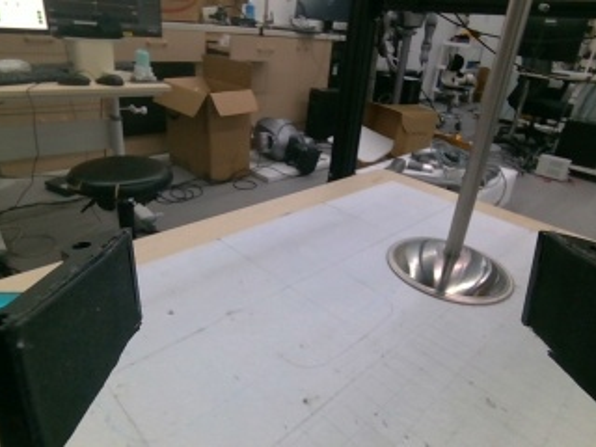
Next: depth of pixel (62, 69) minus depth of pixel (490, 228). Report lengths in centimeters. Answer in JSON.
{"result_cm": 98}
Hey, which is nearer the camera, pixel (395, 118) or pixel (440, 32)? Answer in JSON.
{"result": "pixel (395, 118)"}
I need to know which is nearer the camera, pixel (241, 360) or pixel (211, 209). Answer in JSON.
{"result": "pixel (241, 360)"}
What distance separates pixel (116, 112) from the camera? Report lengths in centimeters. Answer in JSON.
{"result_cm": 190}
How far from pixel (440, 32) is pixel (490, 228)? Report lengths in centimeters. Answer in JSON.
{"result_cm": 419}
